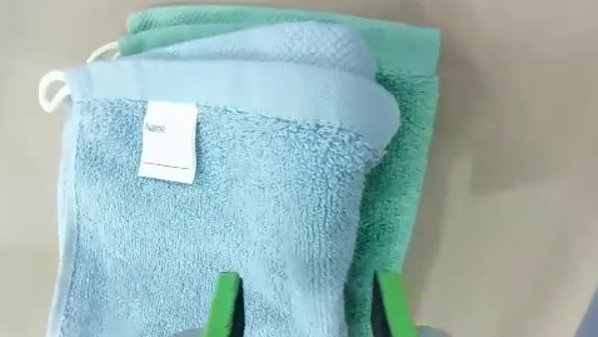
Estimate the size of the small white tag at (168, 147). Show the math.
Actual size ≈ 3.3 cm
Endpoints: (165, 180), (174, 103)
Size in pixels = √((174 − 165)² + (180 − 103)²) = 78 px
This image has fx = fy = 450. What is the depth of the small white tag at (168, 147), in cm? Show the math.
Distance from the camera = focal length × actual size ÷ size in pixels = 450 × 3.3 ÷ 78 = 19.0 cm
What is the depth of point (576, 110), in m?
0.17
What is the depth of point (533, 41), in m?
0.17
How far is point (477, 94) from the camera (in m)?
0.19
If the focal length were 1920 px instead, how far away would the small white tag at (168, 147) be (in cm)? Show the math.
Distance from the camera = focal length × actual size ÷ size in pixels = 1920 × 3.3 ÷ 78 = 81.2 cm
